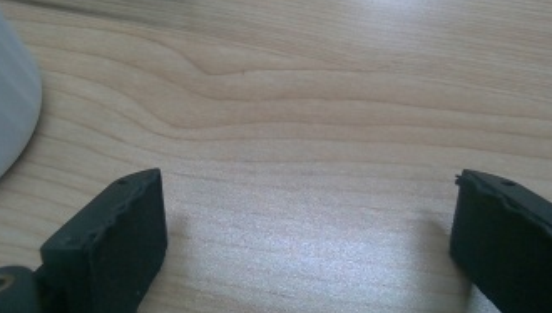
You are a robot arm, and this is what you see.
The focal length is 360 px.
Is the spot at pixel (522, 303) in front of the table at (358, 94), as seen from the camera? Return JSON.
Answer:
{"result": true}
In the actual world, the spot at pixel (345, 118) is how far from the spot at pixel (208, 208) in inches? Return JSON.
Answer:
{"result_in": 2.2}
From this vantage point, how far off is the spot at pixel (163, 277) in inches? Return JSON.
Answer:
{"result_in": 3.9}
